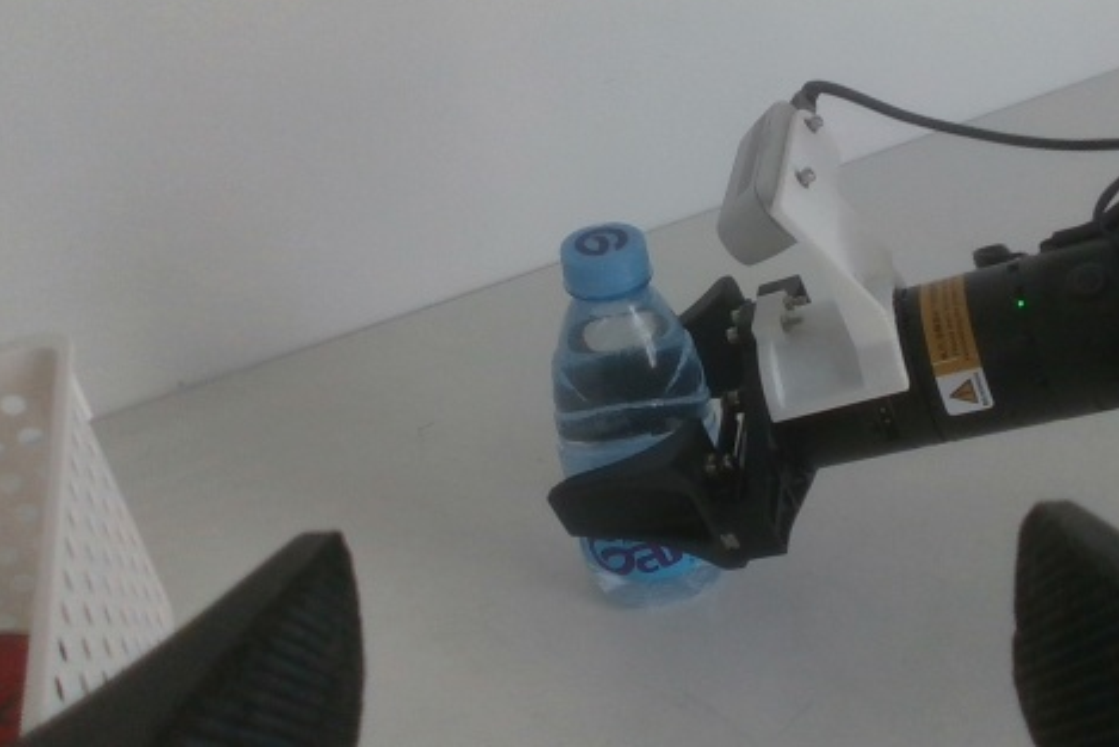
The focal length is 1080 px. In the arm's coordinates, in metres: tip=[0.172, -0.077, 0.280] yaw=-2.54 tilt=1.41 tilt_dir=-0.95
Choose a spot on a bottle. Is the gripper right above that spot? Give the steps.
Bottle: pixel (628, 375)
Going straight down, the gripper lands: below the picture
Gap right in the picture ≈ -0.033 m
Gap up in the picture ≈ 0.245 m
Picture right, in the arm's axes = (cos(yaw), sin(yaw)) = (cos(-2.54), sin(-2.54)) = (-0.824, -0.566)
Picture up, in the arm's axes = (-sin(yaw), cos(yaw)) = (0.566, -0.824)
Move = gap right × picture right + gap up × picture up = -0.033 × (-0.824, -0.566) + 0.245 × (0.566, -0.824) = (0.166, -0.183) m
New position = tip + move = (0.172, -0.077) + (0.166, -0.183) = (0.338, -0.260) m
Length of the move = √(0.166² + (-0.183)²) = 0.247 m
Lined up (within 0.02 m)? 0.247 ≥ 0.02, so no
